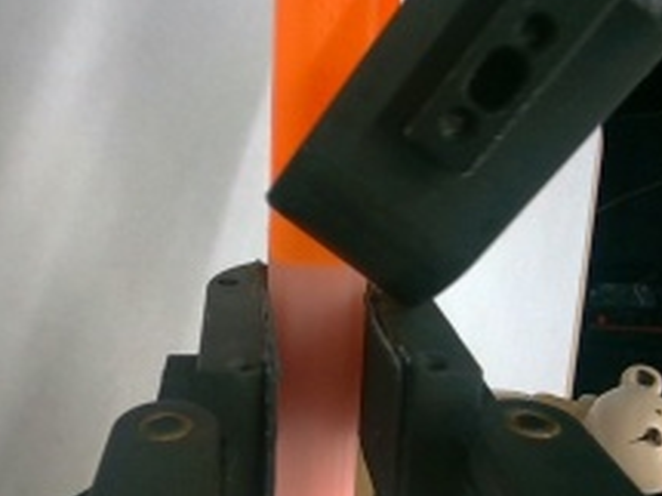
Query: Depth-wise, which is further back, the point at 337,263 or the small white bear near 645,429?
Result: The small white bear near 645,429
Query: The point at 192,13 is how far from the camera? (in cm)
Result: Approx. 17.4 centimetres
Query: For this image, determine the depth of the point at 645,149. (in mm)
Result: Approx. 1472 millimetres
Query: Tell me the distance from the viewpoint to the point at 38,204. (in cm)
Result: Approx. 13.5 centimetres
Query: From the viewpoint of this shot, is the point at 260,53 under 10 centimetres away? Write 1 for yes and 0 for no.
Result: 0
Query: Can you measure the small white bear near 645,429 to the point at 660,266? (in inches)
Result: Approx. 74.0 inches
